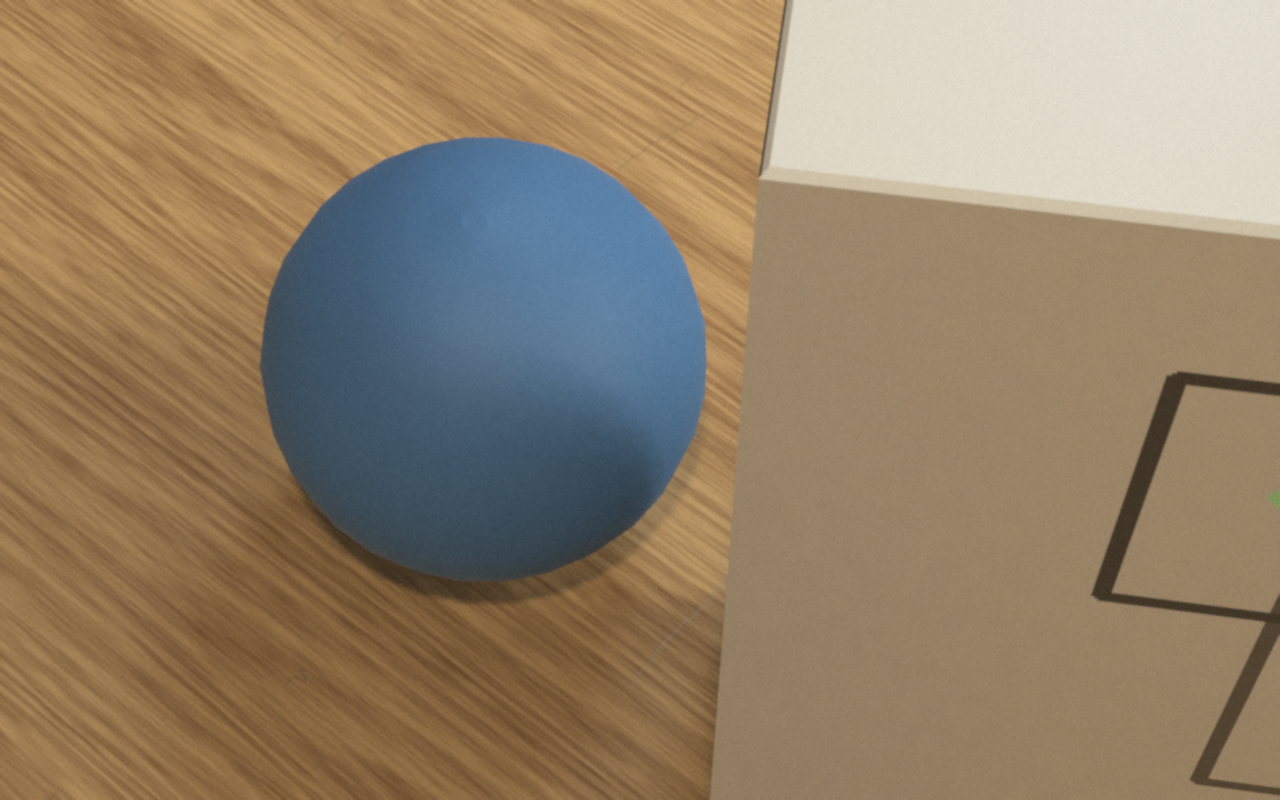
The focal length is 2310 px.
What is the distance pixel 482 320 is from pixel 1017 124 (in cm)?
13.4

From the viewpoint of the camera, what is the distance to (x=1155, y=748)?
261mm

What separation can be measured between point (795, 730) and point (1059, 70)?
10.2 cm

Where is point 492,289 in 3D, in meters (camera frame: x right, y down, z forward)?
(-0.020, -0.015, 0.315)

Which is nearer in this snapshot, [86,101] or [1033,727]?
[1033,727]

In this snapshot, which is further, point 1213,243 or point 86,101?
point 86,101

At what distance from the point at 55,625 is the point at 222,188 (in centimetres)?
8.9

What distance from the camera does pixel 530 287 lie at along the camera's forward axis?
31.6cm

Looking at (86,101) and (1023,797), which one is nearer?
(1023,797)

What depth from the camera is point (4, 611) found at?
0.360 metres

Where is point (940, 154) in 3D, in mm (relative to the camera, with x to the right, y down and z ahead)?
(25, -20, 190)

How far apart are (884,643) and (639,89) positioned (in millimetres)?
193

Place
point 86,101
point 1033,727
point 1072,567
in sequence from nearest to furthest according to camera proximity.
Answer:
point 1072,567
point 1033,727
point 86,101

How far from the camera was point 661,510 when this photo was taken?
37.2 cm

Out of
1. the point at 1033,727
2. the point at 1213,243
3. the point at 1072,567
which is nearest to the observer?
the point at 1213,243

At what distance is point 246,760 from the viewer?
0.347 meters

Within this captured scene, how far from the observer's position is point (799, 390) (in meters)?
0.213

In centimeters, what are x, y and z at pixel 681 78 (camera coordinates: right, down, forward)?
(0.8, -5.9, 42.4)

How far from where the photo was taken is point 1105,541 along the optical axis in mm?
227

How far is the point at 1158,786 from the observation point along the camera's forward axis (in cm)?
26.9

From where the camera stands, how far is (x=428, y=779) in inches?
13.58
